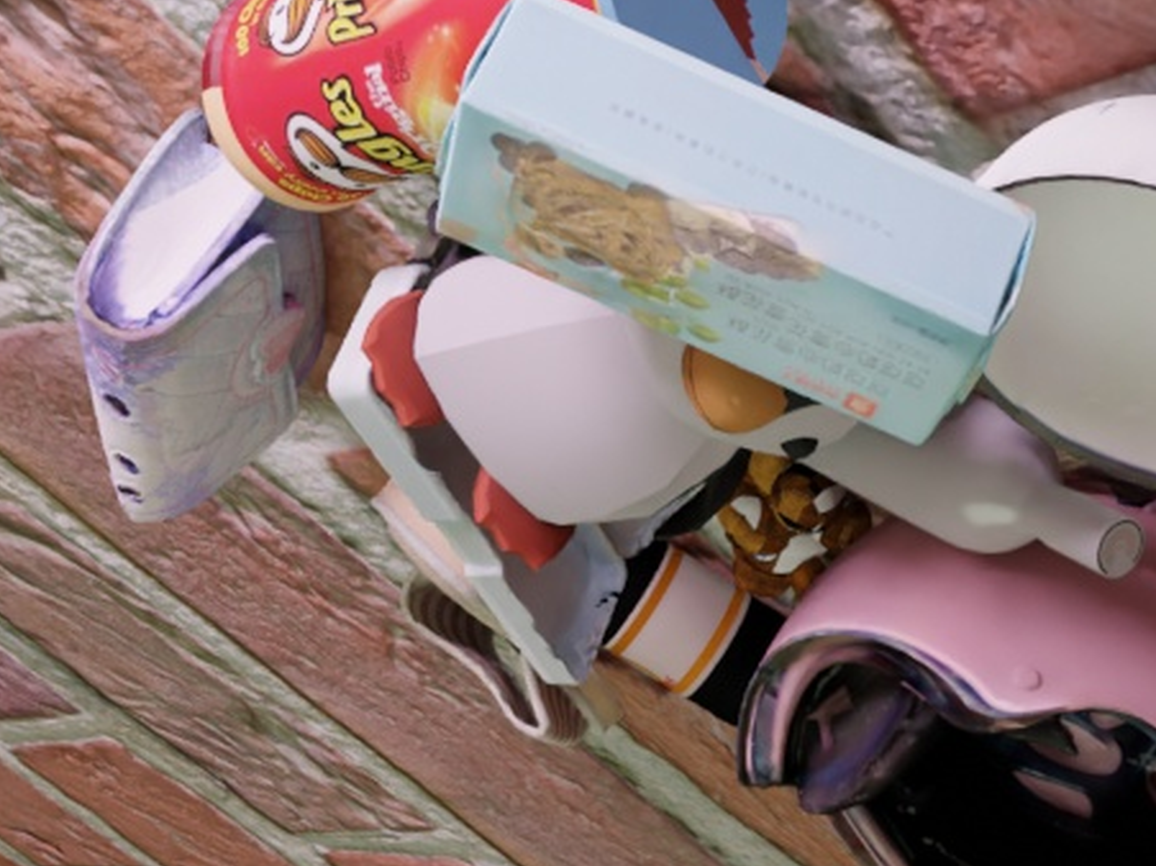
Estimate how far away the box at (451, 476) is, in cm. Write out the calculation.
Edges: (350, 321), (603, 631)
True span ~ 16.2 cm
Span in pixels = sqrt((603 - 350)**2 + (631 - 321)**2) = 400 px
Focal length ~ 2350 px
Depth = focal length * true span / span in pixels = 2350 * 16.2 / 400 = 95.2 cm
